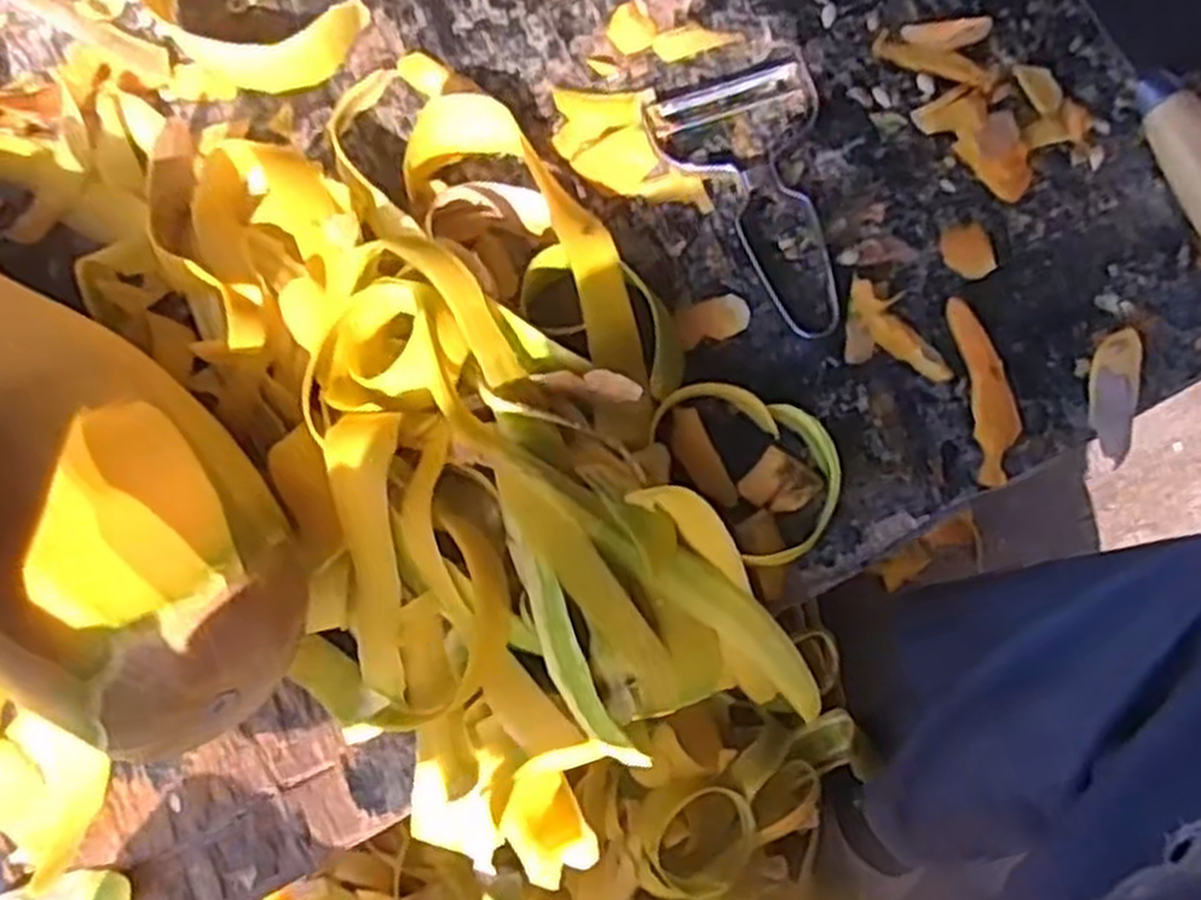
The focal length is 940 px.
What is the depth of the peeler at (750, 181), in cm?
49.0
